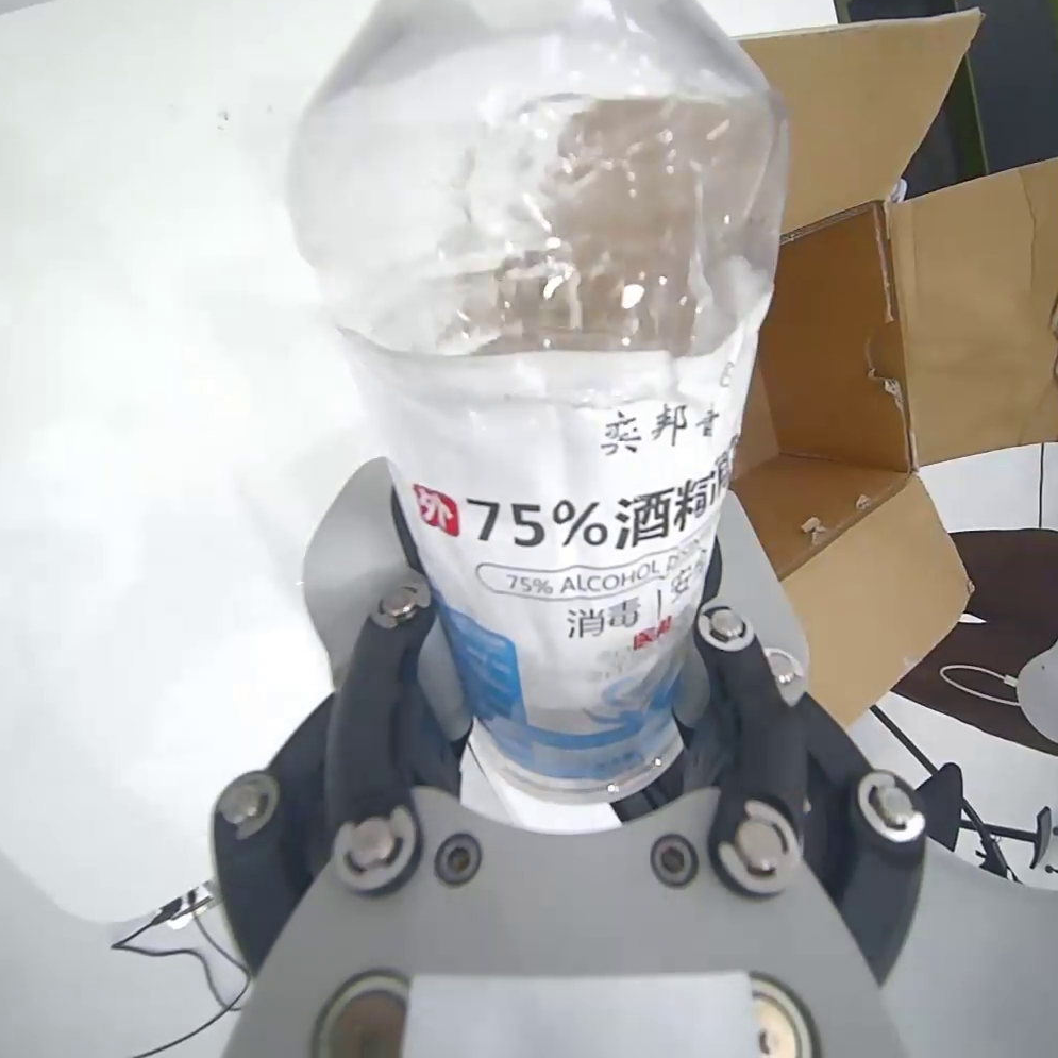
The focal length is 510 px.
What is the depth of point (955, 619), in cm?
43.4
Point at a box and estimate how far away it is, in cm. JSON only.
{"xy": [913, 326], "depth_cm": 40.8}
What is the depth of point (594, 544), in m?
0.072
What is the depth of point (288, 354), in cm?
35.6
